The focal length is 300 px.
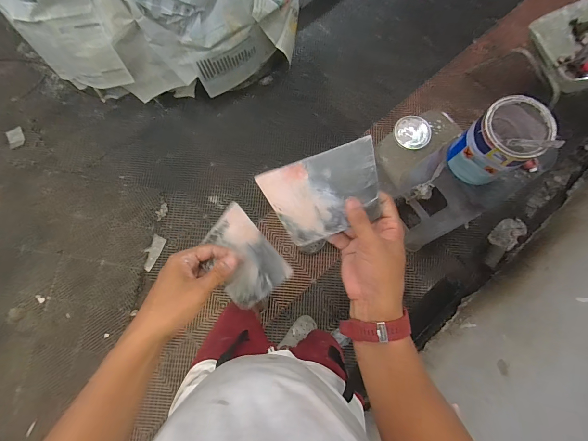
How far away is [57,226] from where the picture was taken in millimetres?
1503

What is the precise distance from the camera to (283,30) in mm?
1395

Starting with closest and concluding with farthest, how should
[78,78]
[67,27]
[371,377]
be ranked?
[371,377] → [67,27] → [78,78]

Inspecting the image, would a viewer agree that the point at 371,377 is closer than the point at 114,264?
Yes

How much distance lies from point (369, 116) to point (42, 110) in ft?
6.031

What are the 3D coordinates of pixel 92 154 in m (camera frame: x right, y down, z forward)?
(-1.073, -0.352, 1.574)

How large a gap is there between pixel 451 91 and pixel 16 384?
2.540m

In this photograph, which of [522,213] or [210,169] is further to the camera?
[522,213]

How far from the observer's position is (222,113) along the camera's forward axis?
5.396ft

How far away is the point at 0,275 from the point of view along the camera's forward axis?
1428mm

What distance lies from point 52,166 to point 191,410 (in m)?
1.770

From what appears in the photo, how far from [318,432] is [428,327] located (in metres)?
1.483

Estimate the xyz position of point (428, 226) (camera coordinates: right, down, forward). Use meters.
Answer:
(0.541, 0.022, 1.185)

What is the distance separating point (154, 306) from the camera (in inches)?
13.73

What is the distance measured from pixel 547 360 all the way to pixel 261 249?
3.283 ft

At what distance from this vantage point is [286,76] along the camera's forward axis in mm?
1609

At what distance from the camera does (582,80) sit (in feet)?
3.891

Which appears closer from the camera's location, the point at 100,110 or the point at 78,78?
the point at 78,78

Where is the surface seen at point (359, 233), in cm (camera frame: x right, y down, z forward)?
(7.7, 1.5, 34.5)

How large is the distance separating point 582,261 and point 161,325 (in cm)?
134.7

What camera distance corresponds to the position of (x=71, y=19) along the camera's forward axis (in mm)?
1065

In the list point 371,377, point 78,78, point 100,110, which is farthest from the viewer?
point 100,110

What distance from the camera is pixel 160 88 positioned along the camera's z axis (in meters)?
1.363
